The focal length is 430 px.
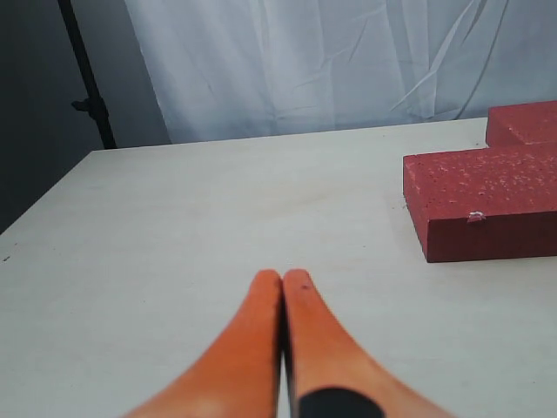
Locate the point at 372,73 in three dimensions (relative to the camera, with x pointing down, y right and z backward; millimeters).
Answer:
(-183, 149, -678)

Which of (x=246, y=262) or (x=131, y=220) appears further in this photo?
(x=131, y=220)

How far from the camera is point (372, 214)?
471 mm

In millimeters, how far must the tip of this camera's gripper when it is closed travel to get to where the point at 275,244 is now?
329

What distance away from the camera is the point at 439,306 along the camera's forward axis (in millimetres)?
347

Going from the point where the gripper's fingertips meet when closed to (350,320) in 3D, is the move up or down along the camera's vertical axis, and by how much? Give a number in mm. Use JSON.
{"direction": "down", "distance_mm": 74}

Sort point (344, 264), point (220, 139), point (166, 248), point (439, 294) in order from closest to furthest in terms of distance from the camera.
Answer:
point (439, 294) → point (344, 264) → point (166, 248) → point (220, 139)

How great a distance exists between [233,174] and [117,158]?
0.223 metres

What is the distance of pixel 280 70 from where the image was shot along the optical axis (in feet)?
2.257

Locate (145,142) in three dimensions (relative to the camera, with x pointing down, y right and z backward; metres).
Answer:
(-0.085, -0.238, -0.777)

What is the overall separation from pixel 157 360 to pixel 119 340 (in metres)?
0.045

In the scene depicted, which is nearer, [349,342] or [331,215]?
[349,342]

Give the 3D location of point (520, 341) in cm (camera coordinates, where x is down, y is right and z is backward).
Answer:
(11.0, 17.4, -31.1)

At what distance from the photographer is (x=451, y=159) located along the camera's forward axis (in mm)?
447

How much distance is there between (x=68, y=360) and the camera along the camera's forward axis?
13.77 inches

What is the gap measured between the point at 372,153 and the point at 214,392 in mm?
560

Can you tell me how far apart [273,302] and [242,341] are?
17 millimetres

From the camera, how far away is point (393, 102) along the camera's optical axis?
2.290ft

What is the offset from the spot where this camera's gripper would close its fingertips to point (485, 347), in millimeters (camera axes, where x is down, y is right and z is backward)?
(81, 148, -192)

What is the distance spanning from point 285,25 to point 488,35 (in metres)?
0.302

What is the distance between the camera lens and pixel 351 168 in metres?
0.570

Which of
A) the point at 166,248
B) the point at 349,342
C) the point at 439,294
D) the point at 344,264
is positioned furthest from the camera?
the point at 166,248

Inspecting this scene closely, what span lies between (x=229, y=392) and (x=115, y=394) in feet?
0.988

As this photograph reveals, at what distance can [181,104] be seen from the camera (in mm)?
735

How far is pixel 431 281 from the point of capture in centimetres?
37.3

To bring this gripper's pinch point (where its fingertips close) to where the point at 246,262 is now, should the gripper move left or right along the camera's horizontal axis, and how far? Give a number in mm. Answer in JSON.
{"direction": "left", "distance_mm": 32}
